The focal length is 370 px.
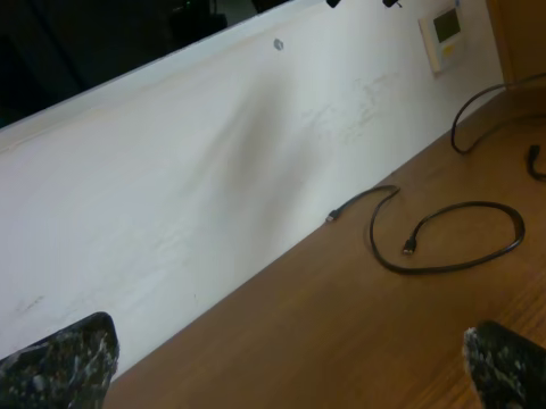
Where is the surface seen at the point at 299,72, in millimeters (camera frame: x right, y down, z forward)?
(49, -236, 656)

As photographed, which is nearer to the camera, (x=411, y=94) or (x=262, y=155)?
(x=262, y=155)

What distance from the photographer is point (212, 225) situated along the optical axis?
2.057 ft

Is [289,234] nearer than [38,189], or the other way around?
[38,189]

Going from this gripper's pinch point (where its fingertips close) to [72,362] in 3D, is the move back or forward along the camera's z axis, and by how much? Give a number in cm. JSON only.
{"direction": "back", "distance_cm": 1.7}

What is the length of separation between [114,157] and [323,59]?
39.9cm

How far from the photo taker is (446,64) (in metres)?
0.801

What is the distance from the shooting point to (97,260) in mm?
559

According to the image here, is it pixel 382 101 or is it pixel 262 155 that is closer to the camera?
pixel 262 155

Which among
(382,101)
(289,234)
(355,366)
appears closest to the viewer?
(355,366)

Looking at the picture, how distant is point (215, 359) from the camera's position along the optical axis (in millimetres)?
524

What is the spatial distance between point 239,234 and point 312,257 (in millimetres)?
133

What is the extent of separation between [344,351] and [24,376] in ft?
1.339

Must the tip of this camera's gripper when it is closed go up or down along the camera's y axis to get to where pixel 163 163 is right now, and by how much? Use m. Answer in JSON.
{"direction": "up", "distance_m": 0.097}

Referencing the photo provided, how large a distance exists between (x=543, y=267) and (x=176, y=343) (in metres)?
0.526

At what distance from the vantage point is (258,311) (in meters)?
0.573

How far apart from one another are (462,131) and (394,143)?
18.1cm

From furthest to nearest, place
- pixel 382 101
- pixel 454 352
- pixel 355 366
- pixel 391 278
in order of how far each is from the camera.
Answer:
pixel 382 101
pixel 391 278
pixel 355 366
pixel 454 352

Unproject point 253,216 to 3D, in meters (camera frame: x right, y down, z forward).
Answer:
(-0.033, 0.021, 0.657)

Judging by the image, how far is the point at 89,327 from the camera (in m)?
0.085

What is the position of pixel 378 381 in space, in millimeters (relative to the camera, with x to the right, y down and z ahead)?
(109, 182, 372)

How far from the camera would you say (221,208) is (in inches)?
24.79

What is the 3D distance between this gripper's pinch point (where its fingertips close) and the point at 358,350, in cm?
36.2

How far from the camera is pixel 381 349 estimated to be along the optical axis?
1.326 ft

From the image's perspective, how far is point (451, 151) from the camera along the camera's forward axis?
2.448ft

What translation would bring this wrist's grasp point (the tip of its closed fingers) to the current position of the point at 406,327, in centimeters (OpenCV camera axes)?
(14.7, 10.8, 31.7)
